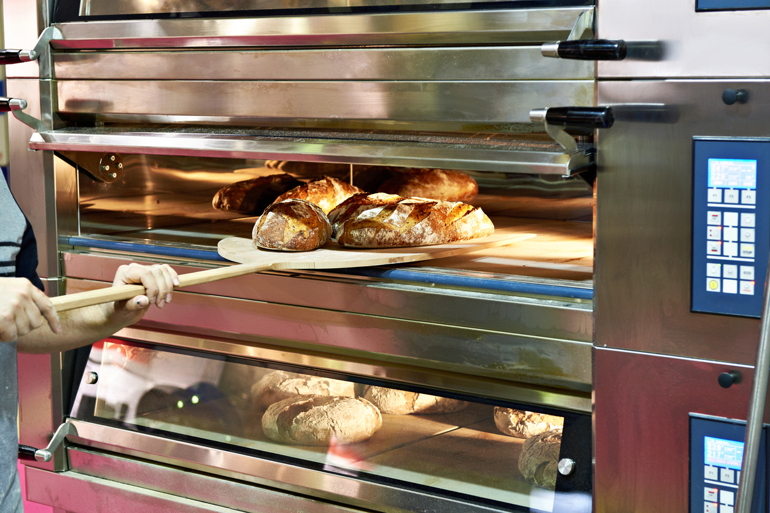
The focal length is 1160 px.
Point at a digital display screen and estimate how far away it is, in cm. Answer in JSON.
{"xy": [732, 173], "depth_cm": 180.4}
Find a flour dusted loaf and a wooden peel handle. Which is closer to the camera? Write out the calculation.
Flour dusted loaf: pixel (406, 221), depth ≈ 231.4 cm
Wooden peel handle: pixel (139, 289), depth ≈ 172.8 cm
Compare the depths: 172.8 < 231.4
Closer to the camera: wooden peel handle
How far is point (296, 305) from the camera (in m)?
2.238
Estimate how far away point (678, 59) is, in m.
1.832
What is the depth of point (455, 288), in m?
2.102
